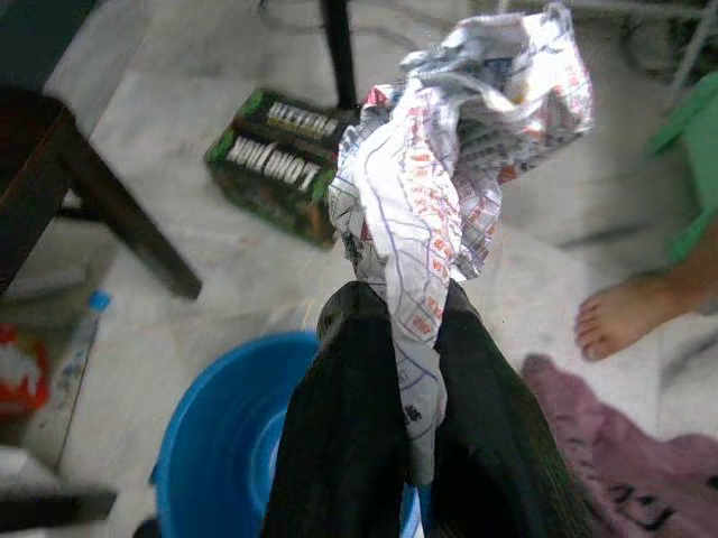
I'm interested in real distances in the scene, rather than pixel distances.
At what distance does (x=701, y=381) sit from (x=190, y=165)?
37.80 inches

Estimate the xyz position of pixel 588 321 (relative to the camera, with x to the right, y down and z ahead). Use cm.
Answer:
(37.3, 8.7, 73.7)

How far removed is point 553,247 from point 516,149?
796mm

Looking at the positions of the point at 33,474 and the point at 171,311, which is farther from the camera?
the point at 171,311

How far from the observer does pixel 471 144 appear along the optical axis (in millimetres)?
89

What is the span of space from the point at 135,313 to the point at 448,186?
82.0cm

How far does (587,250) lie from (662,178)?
0.776 feet

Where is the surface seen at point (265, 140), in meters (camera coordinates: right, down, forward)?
(-0.152, -0.206, 0.743)

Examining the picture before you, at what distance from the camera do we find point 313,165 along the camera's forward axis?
71.0cm

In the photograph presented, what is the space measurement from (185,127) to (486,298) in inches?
26.70

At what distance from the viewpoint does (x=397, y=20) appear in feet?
3.452

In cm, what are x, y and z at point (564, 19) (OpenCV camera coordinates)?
(3.6, -4.3, 7.9)

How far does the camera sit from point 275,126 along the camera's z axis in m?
0.751

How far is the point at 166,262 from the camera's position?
677 mm

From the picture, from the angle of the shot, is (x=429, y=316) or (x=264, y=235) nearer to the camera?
(x=429, y=316)

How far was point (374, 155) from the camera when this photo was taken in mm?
72

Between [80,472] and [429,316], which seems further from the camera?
[80,472]

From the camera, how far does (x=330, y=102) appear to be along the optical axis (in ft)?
3.103

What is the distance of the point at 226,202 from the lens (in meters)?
0.863

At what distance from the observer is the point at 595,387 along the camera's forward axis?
0.707 metres

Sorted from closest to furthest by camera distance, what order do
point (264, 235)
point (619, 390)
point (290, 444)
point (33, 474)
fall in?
point (290, 444) < point (33, 474) < point (619, 390) < point (264, 235)

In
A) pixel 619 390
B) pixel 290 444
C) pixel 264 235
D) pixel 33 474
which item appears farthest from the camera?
pixel 264 235

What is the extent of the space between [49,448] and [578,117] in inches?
33.64
